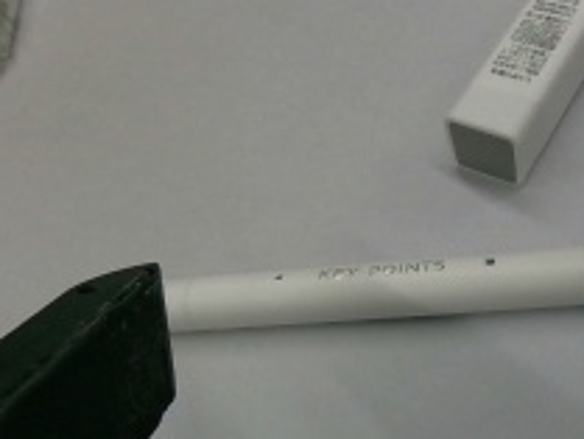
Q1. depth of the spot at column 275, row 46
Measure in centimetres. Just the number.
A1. 20.9

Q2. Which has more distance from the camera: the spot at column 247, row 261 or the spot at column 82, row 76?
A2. spot at column 82, row 76

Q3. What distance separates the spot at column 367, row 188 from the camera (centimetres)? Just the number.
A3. 16.1

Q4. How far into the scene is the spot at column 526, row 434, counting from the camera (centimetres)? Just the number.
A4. 11.2

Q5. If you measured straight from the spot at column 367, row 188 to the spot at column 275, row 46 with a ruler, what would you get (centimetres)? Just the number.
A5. 7.4

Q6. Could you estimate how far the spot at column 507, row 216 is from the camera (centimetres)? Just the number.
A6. 14.0

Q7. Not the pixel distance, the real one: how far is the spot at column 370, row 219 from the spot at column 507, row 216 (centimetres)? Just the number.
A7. 3.5

